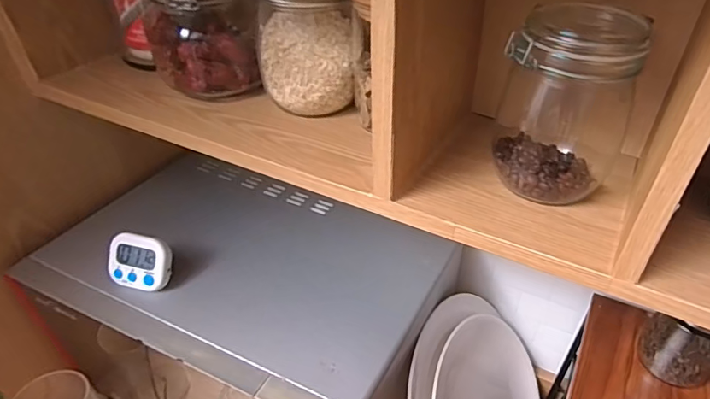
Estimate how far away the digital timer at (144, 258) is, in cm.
53.2
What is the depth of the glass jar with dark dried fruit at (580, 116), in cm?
39.9
